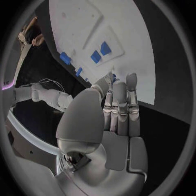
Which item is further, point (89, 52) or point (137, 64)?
point (89, 52)

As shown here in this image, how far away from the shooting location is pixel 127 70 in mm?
121

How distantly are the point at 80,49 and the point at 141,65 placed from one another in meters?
0.175

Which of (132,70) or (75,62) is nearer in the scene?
(132,70)

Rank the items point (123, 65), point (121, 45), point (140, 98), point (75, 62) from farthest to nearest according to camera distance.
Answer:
point (75, 62) → point (140, 98) → point (123, 65) → point (121, 45)

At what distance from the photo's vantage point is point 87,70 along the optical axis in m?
0.252

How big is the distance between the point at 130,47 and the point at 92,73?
0.199m

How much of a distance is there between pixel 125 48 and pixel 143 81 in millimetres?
79

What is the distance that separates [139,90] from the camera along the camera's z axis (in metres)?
0.142

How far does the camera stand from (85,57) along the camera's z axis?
0.172m

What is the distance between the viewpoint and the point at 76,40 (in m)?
0.115

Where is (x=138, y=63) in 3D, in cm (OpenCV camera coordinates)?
(7.9, -5.7, 8.5)

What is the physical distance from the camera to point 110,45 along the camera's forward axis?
0.089m

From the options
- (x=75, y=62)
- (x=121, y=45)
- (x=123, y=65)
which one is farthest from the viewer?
(x=75, y=62)

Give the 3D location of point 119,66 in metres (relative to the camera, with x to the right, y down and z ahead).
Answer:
(0.054, -0.065, 0.125)

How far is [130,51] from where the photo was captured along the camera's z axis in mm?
79

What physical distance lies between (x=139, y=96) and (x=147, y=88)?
2.10 inches

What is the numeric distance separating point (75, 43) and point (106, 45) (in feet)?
0.353

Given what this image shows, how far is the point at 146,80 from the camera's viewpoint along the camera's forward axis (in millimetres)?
99

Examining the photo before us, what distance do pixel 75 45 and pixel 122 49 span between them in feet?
0.482

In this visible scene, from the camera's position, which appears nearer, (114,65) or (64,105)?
(114,65)

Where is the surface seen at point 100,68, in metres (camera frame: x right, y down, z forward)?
(0.007, -0.085, 0.183)

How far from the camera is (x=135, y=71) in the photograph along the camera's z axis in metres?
0.104
